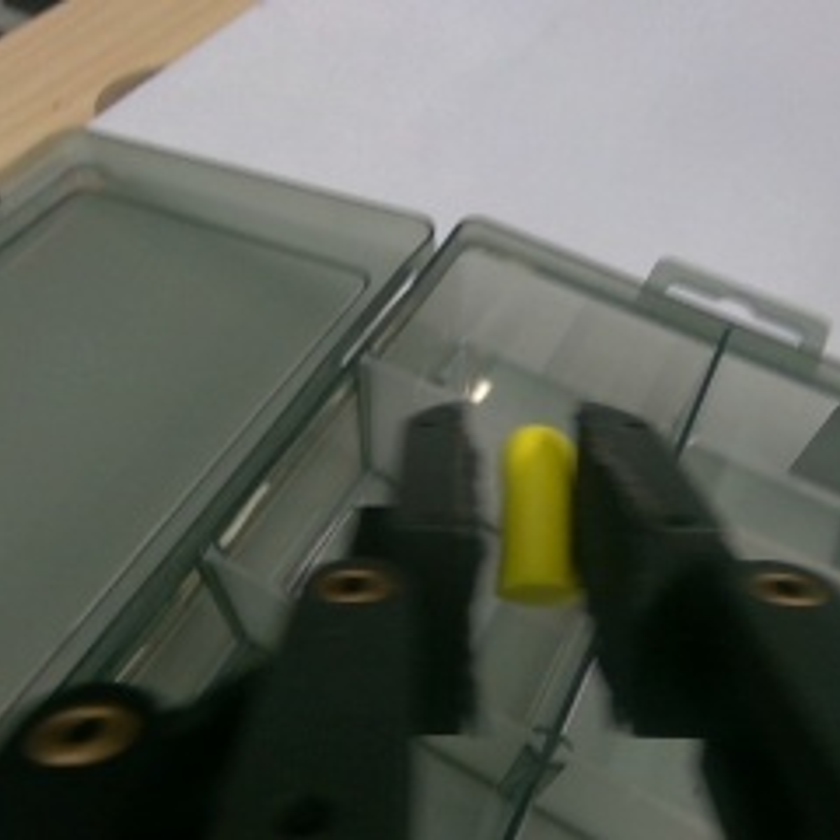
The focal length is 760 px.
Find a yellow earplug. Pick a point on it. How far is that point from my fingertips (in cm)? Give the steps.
Where the fingertips would meet: at (519, 470), depth ~ 11.4 cm
Yellow earplug: at (540, 582), depth ~ 8.3 cm
Forward = object depth - fingertip depth = 8.3 - 11.4 = -3.1 cm
Right of the fingertips ~ 0.0 cm
Down from the fingertips ~ 1.0 cm
Straight-line distance = sqrt(forward**2 + right**2 + down**2) = sqrt((-3.1)**2 + 0.0**2 + 1.0**2) = 3.3 cm
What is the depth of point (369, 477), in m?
0.182
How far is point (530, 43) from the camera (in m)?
0.301
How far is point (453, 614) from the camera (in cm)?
7.3
